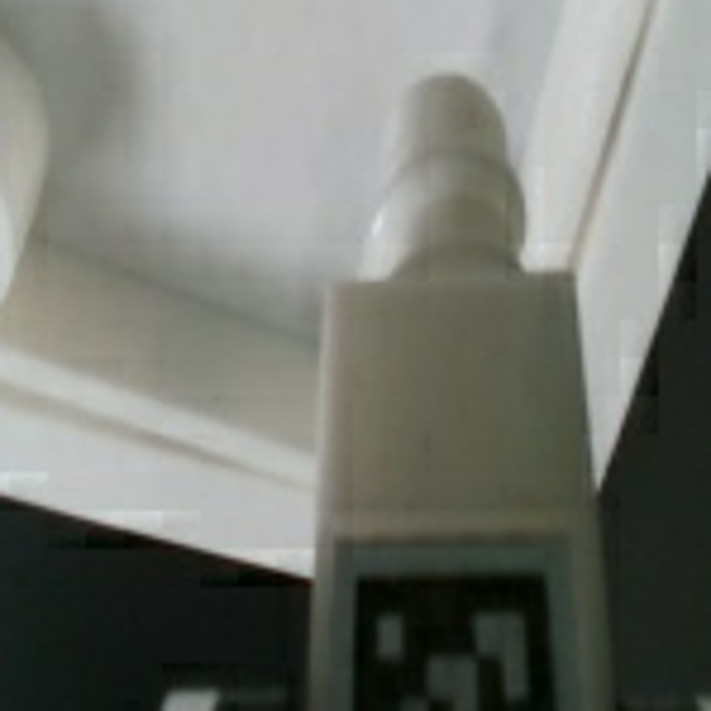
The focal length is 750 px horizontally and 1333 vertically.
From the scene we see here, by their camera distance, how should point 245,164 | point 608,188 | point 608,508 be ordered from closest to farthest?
point 608,188
point 245,164
point 608,508

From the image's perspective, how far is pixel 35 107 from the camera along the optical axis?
193mm

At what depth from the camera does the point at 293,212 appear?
0.673 ft

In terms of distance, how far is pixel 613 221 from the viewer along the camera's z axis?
171mm

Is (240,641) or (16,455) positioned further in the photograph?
(240,641)

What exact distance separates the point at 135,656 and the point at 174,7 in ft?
0.51

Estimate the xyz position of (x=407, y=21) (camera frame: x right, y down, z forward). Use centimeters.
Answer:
(1.3, -4.6, 18.3)

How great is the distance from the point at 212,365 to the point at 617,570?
14.7cm

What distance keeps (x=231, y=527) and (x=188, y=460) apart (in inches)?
0.70

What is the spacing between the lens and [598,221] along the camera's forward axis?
17.1 centimetres

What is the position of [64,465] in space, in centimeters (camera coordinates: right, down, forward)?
(-7.9, 1.7, 21.2)

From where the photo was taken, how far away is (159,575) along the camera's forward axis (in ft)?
0.88

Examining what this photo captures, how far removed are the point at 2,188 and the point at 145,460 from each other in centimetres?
5.3

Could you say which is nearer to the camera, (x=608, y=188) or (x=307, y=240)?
(x=608, y=188)

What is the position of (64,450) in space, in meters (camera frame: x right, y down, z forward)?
(-0.079, 0.015, 0.210)

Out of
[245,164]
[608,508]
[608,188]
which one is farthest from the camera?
[608,508]

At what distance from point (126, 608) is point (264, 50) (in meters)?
0.14

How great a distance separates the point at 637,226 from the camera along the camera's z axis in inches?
6.75

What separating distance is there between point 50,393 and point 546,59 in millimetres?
136

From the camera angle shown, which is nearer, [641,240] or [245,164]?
[641,240]

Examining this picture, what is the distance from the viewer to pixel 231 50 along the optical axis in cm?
18.8

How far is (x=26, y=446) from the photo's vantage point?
0.691ft

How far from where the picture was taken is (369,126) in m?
0.19
